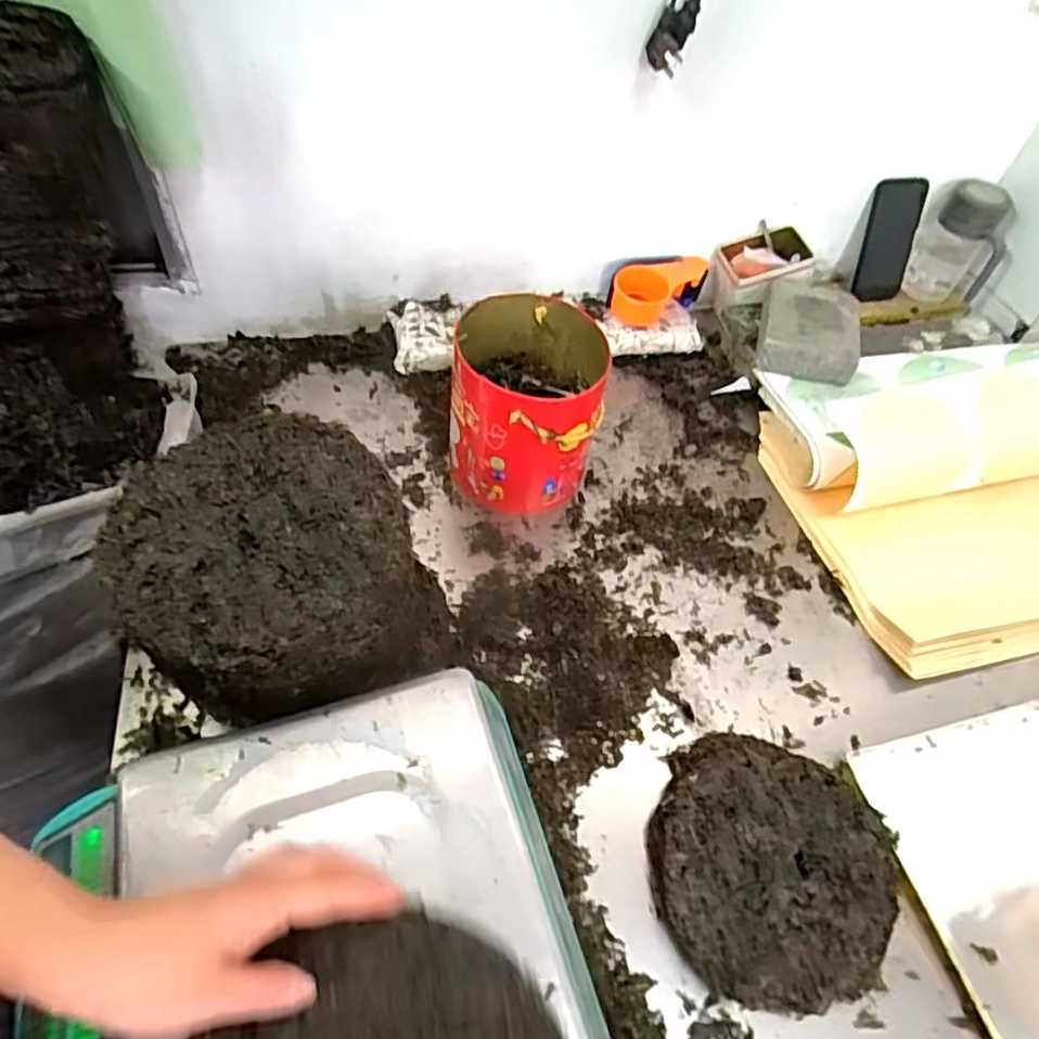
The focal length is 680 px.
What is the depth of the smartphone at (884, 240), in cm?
102.0
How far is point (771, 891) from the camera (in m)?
0.553
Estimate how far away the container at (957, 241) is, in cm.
101.1
